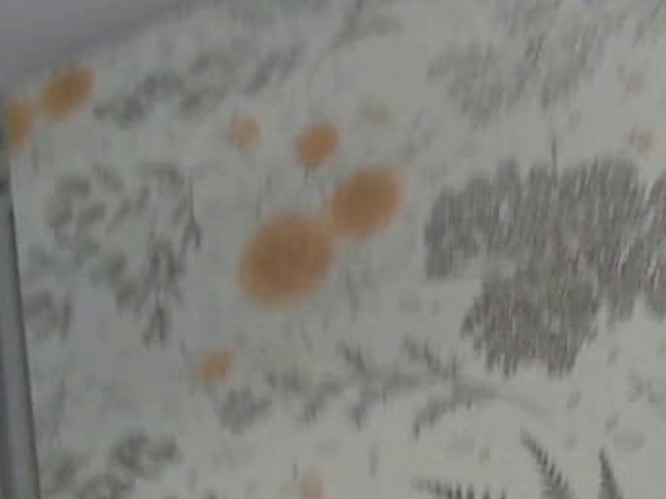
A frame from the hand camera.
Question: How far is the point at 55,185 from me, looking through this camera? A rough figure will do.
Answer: The camera sees the point at 55,185 at a depth of 419 mm.

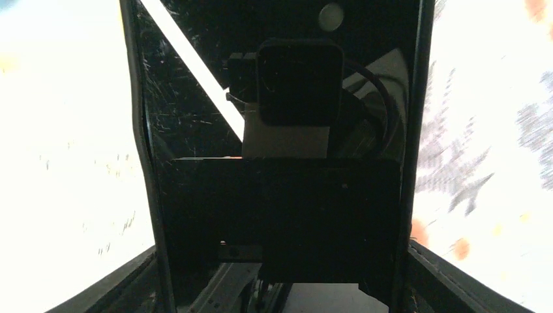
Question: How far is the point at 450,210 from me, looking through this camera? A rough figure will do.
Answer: The camera sees the point at 450,210 at a depth of 215 mm.

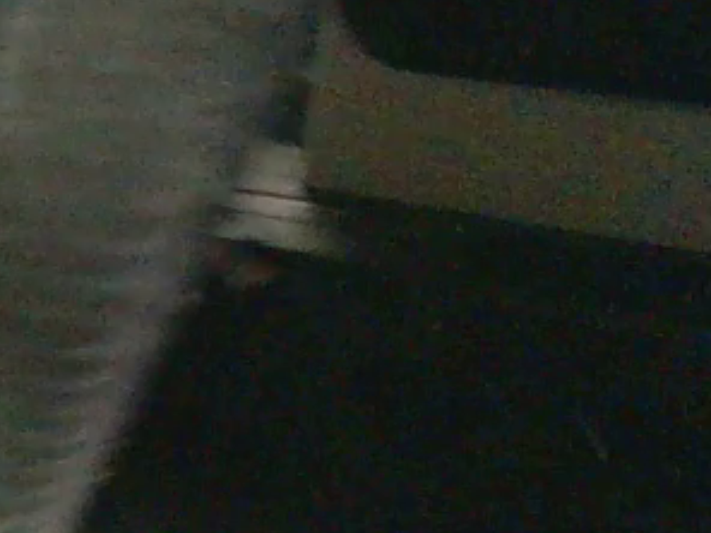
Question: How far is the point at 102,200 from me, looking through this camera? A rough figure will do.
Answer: The camera sees the point at 102,200 at a depth of 44 mm.

